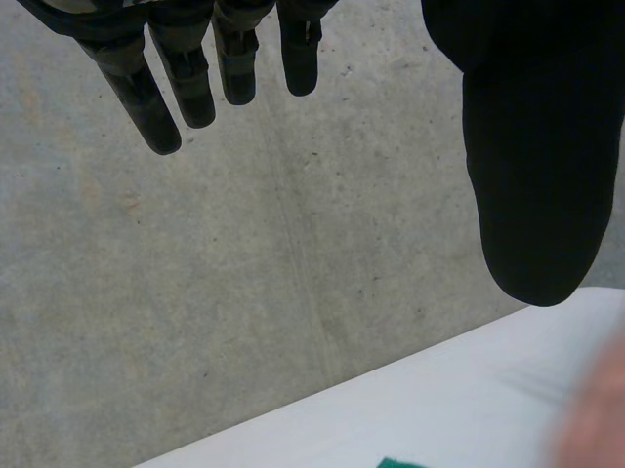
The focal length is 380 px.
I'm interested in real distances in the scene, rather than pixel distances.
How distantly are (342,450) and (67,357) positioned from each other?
1.422ft

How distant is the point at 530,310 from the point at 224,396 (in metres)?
0.663

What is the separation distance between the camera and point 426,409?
1.836 feet

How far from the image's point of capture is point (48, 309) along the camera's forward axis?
0.575 m

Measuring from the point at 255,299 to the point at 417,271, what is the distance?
0.329 m

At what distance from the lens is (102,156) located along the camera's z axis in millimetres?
599

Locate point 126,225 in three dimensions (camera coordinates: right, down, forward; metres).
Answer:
(-0.298, -0.018, 0.609)

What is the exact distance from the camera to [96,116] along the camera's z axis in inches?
23.47

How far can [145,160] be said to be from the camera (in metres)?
0.619

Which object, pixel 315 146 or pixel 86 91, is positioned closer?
pixel 86 91

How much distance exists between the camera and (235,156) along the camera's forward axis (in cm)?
66.4

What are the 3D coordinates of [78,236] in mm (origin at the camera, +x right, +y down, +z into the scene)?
(-363, -1, 588)

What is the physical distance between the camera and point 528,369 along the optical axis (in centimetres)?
62.9

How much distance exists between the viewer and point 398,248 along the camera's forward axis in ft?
2.489

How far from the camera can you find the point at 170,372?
0.626 meters

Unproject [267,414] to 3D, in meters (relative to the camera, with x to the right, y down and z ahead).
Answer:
(-0.081, 0.309, 0.663)

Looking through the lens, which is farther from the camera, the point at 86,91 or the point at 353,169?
the point at 353,169

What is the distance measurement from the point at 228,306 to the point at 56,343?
26.1cm

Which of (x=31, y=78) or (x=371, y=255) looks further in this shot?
(x=371, y=255)

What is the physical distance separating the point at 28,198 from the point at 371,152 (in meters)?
0.576

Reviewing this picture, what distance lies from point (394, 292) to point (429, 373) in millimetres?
162
